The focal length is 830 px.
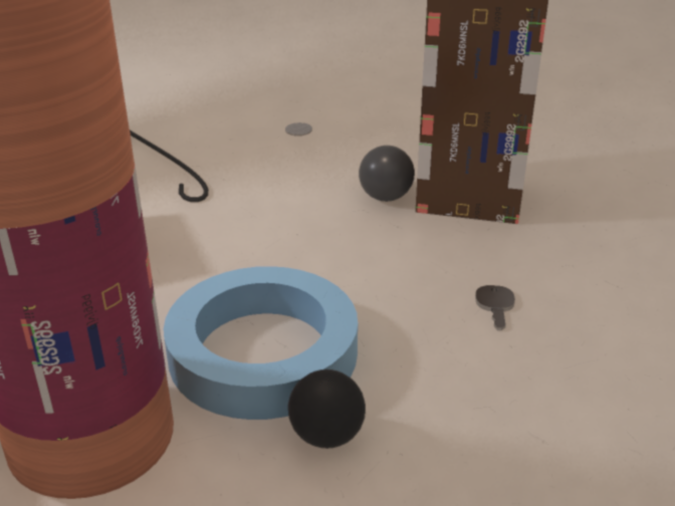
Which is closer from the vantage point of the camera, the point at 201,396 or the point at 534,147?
the point at 201,396

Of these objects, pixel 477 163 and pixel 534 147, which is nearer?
pixel 477 163

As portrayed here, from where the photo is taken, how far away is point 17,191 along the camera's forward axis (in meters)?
0.309

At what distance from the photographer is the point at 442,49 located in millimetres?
558

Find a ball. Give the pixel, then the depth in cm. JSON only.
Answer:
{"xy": [386, 173], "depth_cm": 61.7}

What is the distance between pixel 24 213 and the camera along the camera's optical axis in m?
0.314

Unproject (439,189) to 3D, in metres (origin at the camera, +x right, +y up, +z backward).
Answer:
(0.075, 0.047, -0.615)

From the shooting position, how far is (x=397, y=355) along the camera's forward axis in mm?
491

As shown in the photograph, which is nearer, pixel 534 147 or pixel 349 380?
pixel 349 380

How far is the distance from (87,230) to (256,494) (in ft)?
0.521

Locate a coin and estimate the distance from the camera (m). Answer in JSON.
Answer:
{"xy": [298, 129], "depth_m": 0.753}

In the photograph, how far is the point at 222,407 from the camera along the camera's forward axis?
44.6cm

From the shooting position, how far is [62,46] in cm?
29.3

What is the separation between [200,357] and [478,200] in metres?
0.257

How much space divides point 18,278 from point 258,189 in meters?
0.346

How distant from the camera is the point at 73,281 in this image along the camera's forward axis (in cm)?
33.7

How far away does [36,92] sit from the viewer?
0.293 metres

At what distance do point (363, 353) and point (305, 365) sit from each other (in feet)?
0.183

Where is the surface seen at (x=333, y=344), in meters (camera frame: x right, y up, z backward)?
(-0.002, -0.051, -0.462)
